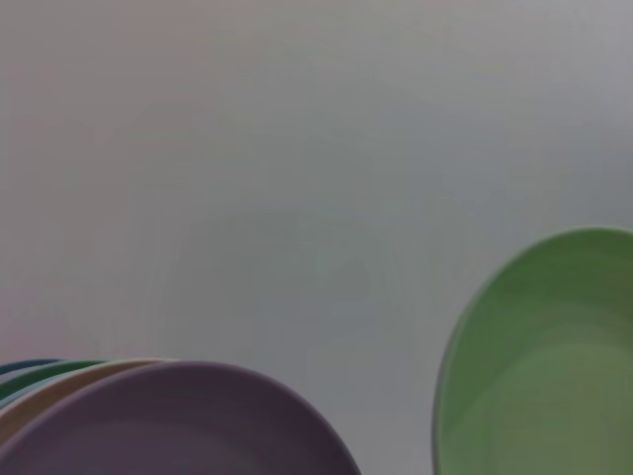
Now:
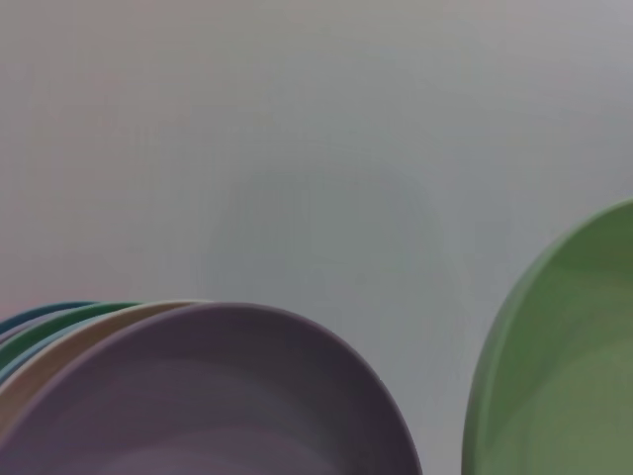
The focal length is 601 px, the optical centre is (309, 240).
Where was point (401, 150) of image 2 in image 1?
[354, 196]
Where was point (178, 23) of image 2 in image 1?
[132, 81]
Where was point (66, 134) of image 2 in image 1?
[21, 193]
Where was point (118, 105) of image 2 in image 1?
[73, 162]
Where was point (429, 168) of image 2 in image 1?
[383, 213]
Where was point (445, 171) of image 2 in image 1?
[398, 215]
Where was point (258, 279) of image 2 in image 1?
[217, 329]
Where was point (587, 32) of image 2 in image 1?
[527, 78]
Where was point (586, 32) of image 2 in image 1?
[526, 78]
